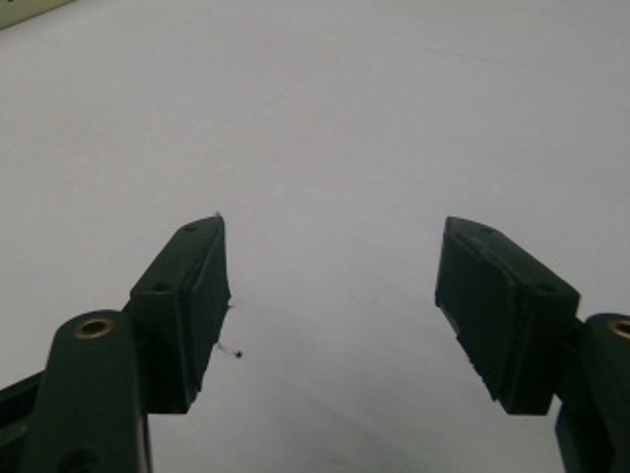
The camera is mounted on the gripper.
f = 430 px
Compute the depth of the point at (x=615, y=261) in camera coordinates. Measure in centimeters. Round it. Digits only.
17
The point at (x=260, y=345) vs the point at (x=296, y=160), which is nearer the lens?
point at (x=260, y=345)
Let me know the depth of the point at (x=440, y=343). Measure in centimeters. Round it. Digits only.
15
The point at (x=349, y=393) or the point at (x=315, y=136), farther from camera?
point at (x=315, y=136)
